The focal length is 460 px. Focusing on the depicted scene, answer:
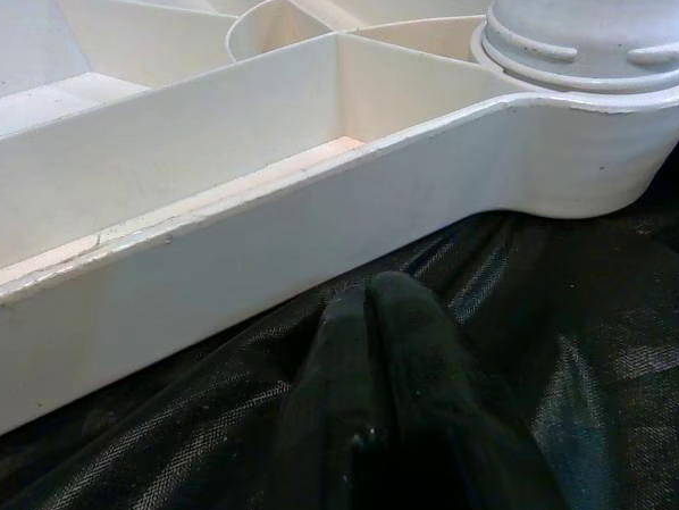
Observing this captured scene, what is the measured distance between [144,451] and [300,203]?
0.055 meters

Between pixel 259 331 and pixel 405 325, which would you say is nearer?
pixel 405 325

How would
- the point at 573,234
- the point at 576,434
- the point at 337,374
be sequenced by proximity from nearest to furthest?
the point at 337,374 → the point at 576,434 → the point at 573,234

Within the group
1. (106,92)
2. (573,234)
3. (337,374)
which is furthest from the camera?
(106,92)

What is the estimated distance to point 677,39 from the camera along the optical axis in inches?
3.86

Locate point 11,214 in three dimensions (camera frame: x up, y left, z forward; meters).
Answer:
(0.011, 0.086, 0.119)

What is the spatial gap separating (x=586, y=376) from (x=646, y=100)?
63 millimetres

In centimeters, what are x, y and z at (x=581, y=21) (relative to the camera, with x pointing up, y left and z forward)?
(5.1, -5.2, 9.9)

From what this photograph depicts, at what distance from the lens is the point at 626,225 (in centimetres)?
12.9

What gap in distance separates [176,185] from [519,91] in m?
0.099

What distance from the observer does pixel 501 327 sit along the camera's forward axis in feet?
0.353

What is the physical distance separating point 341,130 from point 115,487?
0.126 metres

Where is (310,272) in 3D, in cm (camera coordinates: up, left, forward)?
(-0.4, 0.7, 10.9)

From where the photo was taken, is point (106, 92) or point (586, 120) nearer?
point (586, 120)

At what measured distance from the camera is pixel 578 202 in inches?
4.83

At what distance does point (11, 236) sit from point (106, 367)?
5.5 cm

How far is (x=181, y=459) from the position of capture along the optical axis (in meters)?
0.084

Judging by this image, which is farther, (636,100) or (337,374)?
(636,100)

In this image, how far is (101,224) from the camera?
13.3 cm

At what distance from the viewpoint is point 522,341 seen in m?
0.103

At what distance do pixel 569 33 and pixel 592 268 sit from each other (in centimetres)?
5.8

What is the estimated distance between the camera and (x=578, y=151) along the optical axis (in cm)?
11.1

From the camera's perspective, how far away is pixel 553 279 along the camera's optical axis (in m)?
0.119
